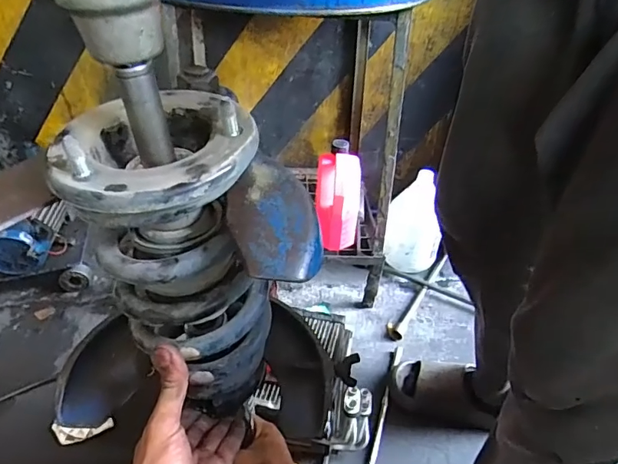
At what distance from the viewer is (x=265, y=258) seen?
290mm

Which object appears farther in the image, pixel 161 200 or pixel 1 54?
pixel 1 54

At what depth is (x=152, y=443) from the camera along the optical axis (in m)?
0.340

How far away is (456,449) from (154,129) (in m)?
0.858

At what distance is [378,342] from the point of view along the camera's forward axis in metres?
1.106

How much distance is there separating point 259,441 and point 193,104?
0.421 m

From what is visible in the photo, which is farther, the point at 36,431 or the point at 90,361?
the point at 36,431

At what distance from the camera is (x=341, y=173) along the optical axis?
1.037 metres

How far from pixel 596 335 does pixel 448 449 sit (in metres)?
0.605

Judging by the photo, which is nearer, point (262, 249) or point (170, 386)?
point (262, 249)

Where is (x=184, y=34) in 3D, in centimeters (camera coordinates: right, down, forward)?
(-29.0, -46.1, 110.8)

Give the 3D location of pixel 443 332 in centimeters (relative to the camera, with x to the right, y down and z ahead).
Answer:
(32.2, 24.0, 113.6)

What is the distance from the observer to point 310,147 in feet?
4.585

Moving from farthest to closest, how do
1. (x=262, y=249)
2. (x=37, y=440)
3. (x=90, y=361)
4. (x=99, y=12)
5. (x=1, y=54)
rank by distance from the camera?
(x=1, y=54) → (x=37, y=440) → (x=90, y=361) → (x=262, y=249) → (x=99, y=12)

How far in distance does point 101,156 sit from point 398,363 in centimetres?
86.5

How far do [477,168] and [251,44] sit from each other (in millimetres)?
832

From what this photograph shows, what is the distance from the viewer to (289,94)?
4.291 ft

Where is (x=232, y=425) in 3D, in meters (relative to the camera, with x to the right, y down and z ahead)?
(-0.072, 0.183, 0.449)

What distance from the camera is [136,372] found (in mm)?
434

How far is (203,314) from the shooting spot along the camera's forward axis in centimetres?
35.1

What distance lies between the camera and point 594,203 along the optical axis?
0.391 meters

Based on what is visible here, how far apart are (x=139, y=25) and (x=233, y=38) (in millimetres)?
1032

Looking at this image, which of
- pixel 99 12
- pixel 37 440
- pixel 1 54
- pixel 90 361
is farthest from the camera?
pixel 1 54
